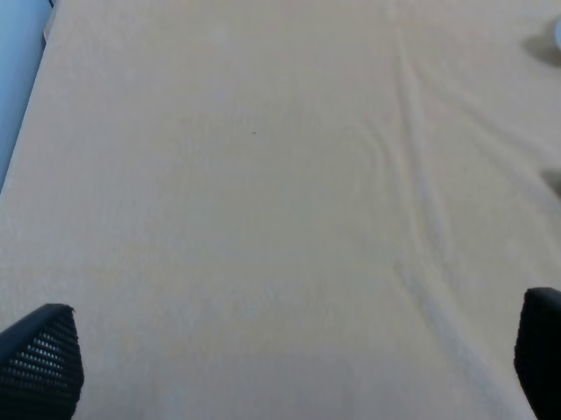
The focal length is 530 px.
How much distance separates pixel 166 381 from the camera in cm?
37.0

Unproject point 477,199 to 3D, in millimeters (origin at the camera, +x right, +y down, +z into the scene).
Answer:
(154, -10, 427)

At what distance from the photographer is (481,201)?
0.425 metres

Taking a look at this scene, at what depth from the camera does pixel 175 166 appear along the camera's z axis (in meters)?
0.472

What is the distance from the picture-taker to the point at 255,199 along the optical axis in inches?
17.54

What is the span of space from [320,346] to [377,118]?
0.216 metres

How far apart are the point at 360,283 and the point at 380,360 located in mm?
58

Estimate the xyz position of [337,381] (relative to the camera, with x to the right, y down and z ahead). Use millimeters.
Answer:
(36, 114, 360)

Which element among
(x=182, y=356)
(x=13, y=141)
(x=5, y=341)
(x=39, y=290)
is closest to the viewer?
(x=5, y=341)

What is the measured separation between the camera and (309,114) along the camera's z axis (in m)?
0.492

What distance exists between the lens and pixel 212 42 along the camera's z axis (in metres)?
0.557

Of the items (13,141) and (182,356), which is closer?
(182,356)

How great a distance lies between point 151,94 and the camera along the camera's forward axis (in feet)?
1.716

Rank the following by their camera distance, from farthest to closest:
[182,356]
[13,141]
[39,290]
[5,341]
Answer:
[13,141], [39,290], [182,356], [5,341]

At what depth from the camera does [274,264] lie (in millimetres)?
411

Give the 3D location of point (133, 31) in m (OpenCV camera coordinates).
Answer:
(-0.160, -0.193, 0.577)

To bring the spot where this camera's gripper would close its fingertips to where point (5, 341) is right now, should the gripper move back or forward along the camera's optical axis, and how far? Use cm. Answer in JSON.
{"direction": "back", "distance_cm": 2.2}

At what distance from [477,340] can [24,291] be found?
336mm

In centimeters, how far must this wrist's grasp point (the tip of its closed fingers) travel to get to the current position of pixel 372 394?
25.6

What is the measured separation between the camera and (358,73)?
51.4 centimetres

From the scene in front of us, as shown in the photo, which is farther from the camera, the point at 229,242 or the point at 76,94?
the point at 76,94

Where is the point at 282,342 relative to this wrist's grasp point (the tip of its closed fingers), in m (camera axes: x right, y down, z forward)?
(-0.004, 0.065, 0.257)

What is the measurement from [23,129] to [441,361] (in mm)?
422

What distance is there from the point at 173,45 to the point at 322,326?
341 millimetres

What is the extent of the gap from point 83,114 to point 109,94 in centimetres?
3.2

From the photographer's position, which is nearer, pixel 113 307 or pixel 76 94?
pixel 113 307

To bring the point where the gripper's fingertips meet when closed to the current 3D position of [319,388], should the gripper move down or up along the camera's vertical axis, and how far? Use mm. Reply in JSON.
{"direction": "down", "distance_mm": 90}
